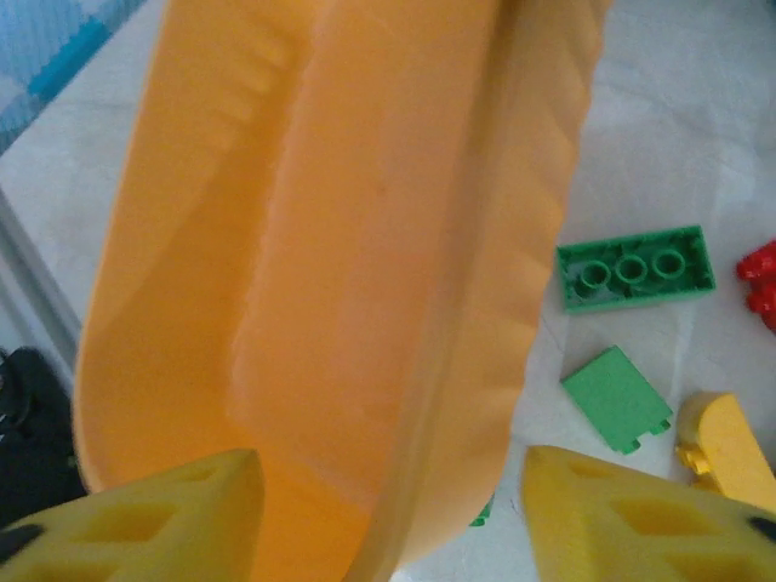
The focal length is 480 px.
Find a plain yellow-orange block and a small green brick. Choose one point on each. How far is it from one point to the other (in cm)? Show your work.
Plain yellow-orange block: pixel (718, 445), depth ~ 19.1 cm
Small green brick: pixel (610, 391), depth ~ 22.1 cm
Gap in the image plane ~ 3.4 cm
Depth gap = 22.1 - 19.1 = 3.0 cm
Straight-line distance = sqrt(gap in the image plane**2 + depth gap**2) = sqrt(3.4**2 + 3.0**2) = 4.5 cm
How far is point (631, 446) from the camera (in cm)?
21.6
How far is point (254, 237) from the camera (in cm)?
22.5
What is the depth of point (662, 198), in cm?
24.5
